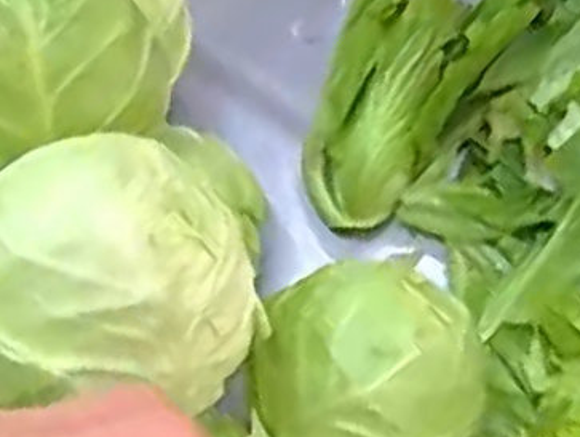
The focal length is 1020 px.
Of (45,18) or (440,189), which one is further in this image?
(440,189)

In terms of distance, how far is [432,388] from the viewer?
537mm

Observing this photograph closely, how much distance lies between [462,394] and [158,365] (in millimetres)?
183

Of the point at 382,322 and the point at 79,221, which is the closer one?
the point at 79,221

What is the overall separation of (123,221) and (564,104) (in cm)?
36.8

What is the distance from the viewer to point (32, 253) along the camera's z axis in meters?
0.433

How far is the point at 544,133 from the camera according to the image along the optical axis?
27.06 inches

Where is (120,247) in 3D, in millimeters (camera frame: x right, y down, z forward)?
(-71, 12, 436)

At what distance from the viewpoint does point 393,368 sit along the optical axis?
529 millimetres

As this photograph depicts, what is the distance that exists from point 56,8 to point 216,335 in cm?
17.8

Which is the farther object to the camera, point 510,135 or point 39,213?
point 510,135

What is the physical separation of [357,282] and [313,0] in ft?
1.470

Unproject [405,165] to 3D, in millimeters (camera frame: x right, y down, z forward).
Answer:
(78, -36, 690)

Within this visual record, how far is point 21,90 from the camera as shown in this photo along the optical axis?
1.655 feet

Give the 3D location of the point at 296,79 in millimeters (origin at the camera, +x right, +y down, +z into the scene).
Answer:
(6, -128, 946)

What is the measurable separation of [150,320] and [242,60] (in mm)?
545

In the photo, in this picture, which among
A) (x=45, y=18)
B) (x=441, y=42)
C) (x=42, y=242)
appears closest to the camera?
(x=42, y=242)

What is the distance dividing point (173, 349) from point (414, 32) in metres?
0.324

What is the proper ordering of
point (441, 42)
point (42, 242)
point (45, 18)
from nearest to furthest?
point (42, 242), point (45, 18), point (441, 42)

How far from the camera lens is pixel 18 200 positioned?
454 millimetres

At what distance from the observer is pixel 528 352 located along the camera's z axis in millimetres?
650

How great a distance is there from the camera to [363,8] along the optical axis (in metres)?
0.710

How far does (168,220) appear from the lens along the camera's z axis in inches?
17.76
